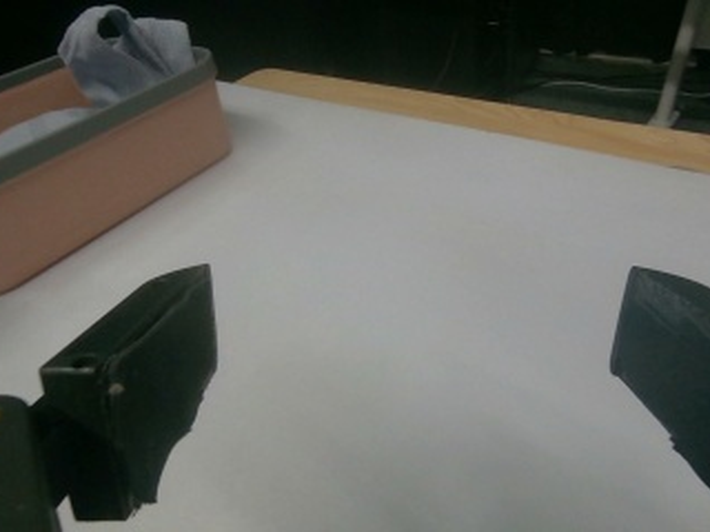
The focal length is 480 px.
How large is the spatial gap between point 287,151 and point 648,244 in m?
0.305

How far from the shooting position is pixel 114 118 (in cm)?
35.6

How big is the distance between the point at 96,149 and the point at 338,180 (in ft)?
0.595

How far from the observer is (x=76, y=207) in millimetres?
361

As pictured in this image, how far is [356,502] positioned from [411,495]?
2.4 cm

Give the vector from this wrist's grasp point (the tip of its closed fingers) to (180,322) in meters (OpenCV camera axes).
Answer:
(-0.039, 0.003, -0.035)

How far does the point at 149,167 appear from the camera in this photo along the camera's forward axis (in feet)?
1.298

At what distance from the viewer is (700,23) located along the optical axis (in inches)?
51.68

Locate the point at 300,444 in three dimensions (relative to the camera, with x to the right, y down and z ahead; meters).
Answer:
(-0.025, 0.084, 0.227)

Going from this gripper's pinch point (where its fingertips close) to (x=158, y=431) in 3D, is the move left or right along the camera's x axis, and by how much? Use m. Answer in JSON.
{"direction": "left", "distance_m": 0.040}

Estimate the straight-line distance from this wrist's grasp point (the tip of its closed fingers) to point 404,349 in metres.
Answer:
0.153

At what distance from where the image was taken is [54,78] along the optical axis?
1.585ft

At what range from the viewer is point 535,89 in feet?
6.020

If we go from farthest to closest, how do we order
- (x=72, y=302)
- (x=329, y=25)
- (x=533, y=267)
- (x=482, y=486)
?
1. (x=329, y=25)
2. (x=72, y=302)
3. (x=533, y=267)
4. (x=482, y=486)

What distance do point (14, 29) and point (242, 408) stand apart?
81.3 cm

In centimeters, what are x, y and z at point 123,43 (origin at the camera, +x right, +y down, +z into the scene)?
(-21.5, -20.7, 44.9)

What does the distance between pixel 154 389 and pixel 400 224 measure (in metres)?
0.280

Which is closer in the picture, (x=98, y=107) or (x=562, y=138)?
(x=562, y=138)

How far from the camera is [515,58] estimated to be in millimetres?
1718

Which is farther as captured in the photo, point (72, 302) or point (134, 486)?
point (72, 302)

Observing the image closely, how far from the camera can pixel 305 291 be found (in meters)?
0.305

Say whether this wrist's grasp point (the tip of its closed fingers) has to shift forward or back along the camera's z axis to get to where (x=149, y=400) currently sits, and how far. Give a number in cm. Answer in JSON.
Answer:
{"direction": "back", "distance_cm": 4.3}

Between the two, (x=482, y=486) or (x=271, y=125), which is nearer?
(x=482, y=486)

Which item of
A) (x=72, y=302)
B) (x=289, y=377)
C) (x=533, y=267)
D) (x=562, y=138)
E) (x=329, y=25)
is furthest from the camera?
(x=329, y=25)

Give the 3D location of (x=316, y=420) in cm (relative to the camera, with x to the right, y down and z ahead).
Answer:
(-1.9, 7.5, 23.6)

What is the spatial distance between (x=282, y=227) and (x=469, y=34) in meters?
1.383

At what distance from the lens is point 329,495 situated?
0.682ft
